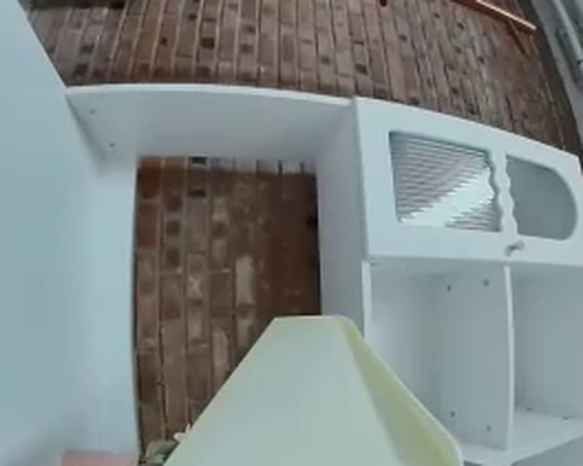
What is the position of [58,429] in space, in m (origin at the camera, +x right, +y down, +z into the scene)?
(-0.378, 0.297, 0.413)

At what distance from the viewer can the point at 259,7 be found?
3.368ft

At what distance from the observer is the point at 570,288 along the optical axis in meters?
0.700

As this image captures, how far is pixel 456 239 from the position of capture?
56.8 cm

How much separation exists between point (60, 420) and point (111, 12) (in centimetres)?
113.6

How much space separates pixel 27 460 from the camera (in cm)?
31.7

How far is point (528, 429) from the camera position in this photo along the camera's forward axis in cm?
60.2

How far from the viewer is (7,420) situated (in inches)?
11.89

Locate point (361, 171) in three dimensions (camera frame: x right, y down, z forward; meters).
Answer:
(0.117, -0.107, 0.565)

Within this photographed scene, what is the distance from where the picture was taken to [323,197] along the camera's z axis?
775mm

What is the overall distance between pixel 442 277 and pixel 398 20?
3.189 ft

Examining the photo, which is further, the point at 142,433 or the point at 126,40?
the point at 126,40

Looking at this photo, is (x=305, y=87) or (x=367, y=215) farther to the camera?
(x=305, y=87)

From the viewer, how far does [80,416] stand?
0.493 m

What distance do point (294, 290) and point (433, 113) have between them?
1.658 ft

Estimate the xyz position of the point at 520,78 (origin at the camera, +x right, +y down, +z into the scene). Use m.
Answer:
(0.961, -0.700, 1.235)

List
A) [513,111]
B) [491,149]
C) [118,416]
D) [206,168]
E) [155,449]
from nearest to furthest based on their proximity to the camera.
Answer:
[155,449]
[118,416]
[491,149]
[206,168]
[513,111]

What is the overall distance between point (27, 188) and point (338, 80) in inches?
34.70

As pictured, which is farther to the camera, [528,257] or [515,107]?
[515,107]

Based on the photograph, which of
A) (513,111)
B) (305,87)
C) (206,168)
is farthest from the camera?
(513,111)

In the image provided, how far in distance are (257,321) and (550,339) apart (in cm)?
79.3

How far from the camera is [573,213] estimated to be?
0.676m

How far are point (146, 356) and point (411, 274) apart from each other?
2.149 ft
